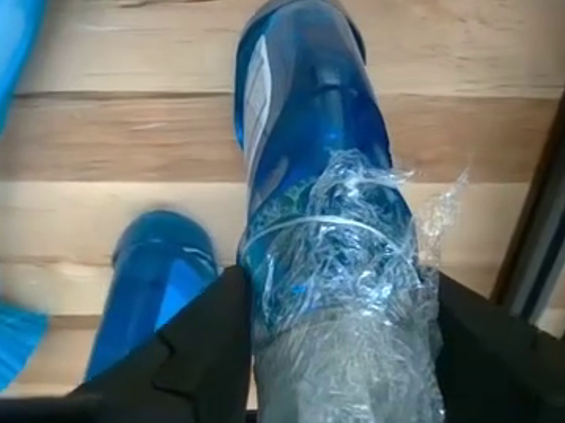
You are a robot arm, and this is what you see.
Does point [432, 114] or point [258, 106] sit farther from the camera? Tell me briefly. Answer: The more distant is point [432, 114].
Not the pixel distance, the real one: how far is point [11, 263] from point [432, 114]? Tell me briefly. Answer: Roughly 21.8 centimeters in a straight line.
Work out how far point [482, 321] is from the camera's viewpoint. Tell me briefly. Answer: About 7.9 centimeters.
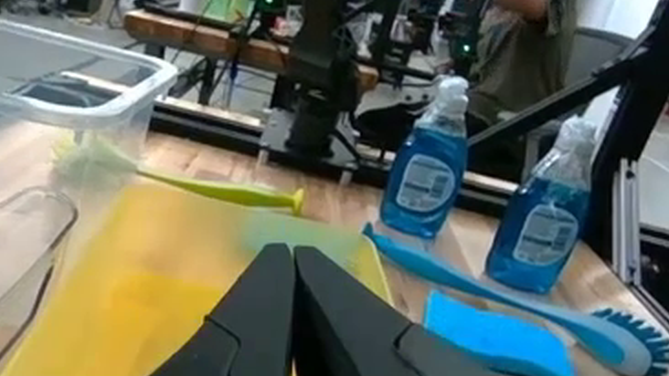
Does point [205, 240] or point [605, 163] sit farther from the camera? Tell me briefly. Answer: The more distant is point [605, 163].
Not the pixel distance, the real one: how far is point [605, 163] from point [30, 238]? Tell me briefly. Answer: Roughly 76.1 centimeters in a straight line.
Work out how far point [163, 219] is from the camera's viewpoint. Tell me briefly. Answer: About 41.9 centimeters.
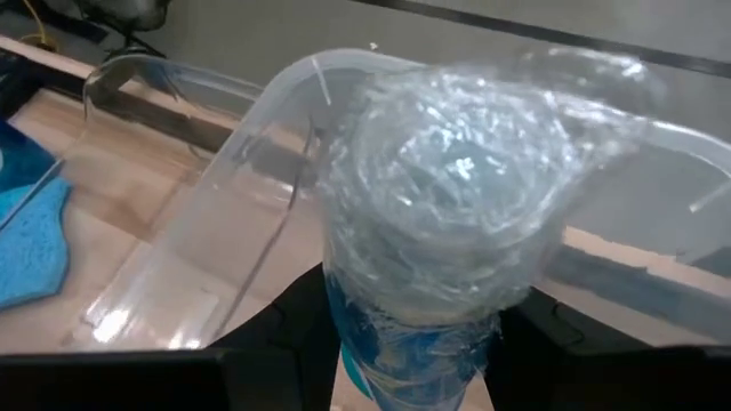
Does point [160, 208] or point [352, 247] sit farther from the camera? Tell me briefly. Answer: The more distant is point [160, 208].
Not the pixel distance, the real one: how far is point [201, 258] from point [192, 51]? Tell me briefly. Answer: Roughly 161.1 centimeters in a straight line.
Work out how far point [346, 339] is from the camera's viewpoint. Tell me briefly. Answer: About 8.7 centimeters.
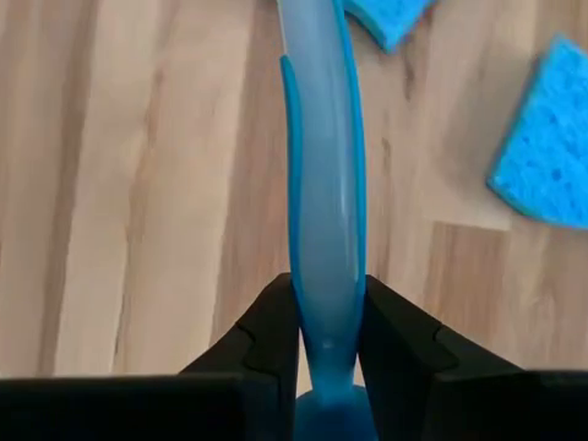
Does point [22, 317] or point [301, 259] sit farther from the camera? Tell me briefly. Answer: The more distant is point [22, 317].
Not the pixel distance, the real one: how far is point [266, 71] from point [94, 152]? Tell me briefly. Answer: Roughly 10.4 centimeters in a straight line.
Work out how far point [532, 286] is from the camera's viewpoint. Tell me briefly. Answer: About 17.6 centimeters.
